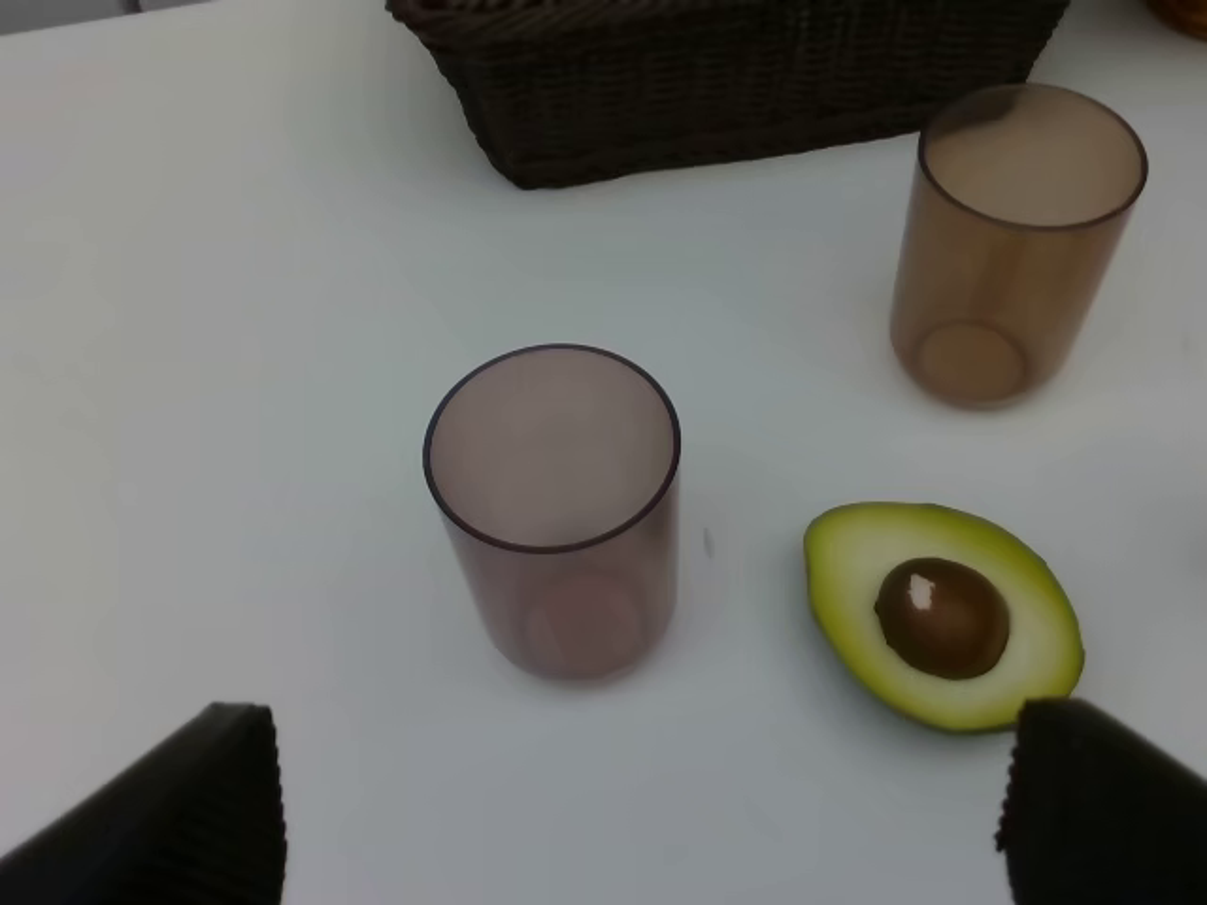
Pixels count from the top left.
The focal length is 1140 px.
Exceeds 20 cm in width: the halved avocado at pixel column 942, row 615? Reply YES or NO.
NO

For this image, determine the depth of the halved avocado at pixel column 942, row 615. Give it in centimetres. Round it.
approx. 34 cm

